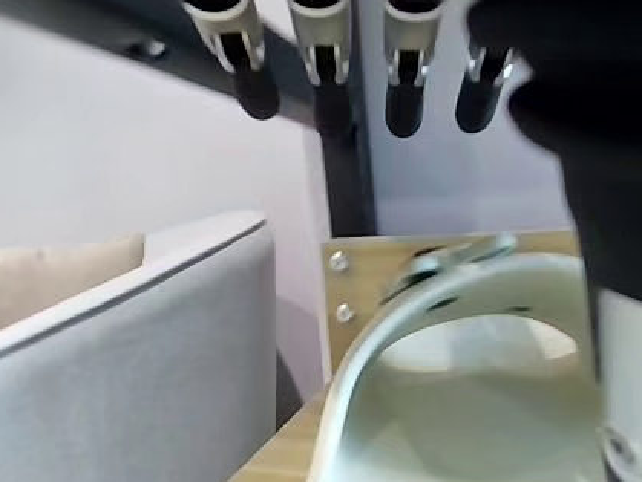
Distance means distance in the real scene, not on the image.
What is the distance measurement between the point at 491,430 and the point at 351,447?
52mm

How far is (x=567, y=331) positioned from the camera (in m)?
0.173

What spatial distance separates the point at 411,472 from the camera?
0.152 meters

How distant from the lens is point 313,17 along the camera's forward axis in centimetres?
15.2

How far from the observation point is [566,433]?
154 mm

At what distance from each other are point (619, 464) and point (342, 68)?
0.475ft

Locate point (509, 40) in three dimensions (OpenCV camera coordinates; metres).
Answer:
(0.023, -0.024, 0.059)

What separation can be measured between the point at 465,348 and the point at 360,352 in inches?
2.73

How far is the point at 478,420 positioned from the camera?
0.557ft

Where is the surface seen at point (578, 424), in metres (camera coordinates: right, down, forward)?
(0.090, 0.064, 0.156)

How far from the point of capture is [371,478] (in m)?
0.150

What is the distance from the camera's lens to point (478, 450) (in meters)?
0.158

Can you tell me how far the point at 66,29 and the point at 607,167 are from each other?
0.807 feet

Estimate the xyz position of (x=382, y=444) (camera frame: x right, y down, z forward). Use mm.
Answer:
(22, 73, 163)

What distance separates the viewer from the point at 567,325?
177 millimetres

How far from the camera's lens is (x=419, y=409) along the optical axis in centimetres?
17.8

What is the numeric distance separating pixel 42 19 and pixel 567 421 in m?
0.266

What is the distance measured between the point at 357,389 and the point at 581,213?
12.7cm
